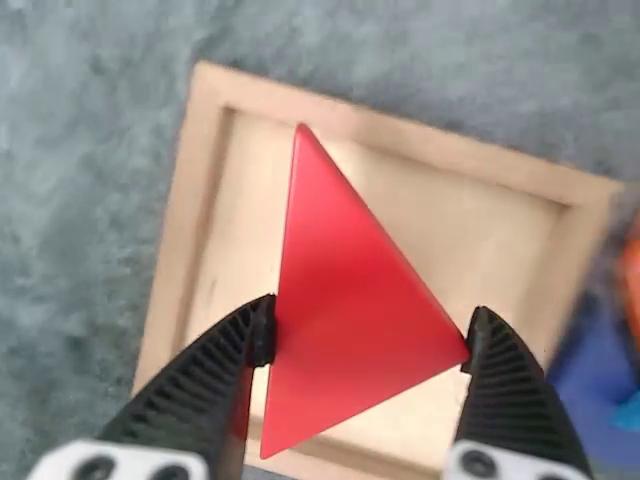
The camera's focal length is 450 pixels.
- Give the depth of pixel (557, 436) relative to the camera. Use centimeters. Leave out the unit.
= 8
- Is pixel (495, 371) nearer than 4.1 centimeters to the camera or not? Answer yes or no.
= no
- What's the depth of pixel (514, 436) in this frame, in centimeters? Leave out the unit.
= 8
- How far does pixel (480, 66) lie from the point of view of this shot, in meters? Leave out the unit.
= 0.13
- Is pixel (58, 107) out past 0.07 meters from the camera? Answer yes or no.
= yes
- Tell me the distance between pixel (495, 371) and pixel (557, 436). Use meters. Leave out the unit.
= 0.02
